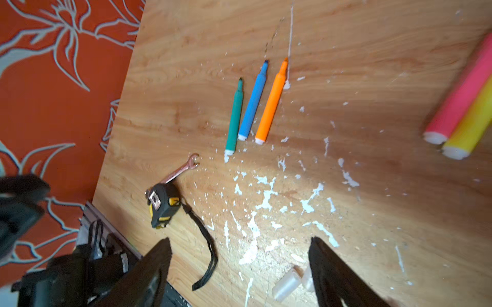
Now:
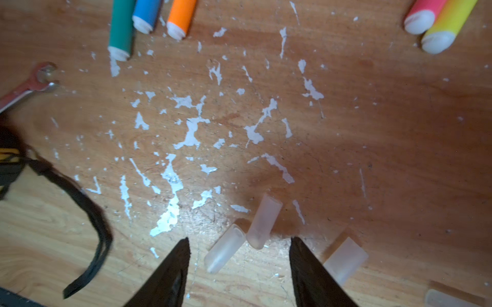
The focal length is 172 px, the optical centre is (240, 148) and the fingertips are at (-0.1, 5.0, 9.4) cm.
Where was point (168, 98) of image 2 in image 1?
[253, 177]
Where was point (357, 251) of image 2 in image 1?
out of view
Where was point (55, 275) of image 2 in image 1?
[186, 275]
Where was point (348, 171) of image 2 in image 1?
[385, 246]
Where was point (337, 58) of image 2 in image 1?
[368, 158]
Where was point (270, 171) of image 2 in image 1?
[319, 234]
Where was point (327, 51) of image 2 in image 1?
[360, 153]
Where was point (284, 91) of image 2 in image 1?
[328, 178]
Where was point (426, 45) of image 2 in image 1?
[446, 152]
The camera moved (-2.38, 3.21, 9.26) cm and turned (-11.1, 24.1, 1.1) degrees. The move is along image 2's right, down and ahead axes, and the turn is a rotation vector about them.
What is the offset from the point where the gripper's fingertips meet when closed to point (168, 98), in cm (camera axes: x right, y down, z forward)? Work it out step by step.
In image 1: (253, 177)
Lens distortion: small, but non-square pixels can throw off triangulation
Depth ≈ 15.1 cm
Right of the camera ≈ -6.3 cm
Down from the camera ≈ -4.1 cm
Offset = (right, down, depth) − fingertips = (-6.3, -4.1, 15.1) − (-0.1, 5.0, 9.4) = (-6.2, -9.1, 5.7) cm
Would the fingertips close on that exact spot? no
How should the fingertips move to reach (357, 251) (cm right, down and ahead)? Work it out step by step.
In image 1: out of view, so can't triangulate
Depth ≈ 12.3 cm
Right of the camera ≈ 8.4 cm
Down from the camera ≈ 6.9 cm
Offset = (right, down, depth) − fingertips = (8.4, 6.9, 12.3) − (-0.1, 5.0, 9.4) = (8.5, 1.9, 2.9) cm
Would the fingertips close on that exact spot? no
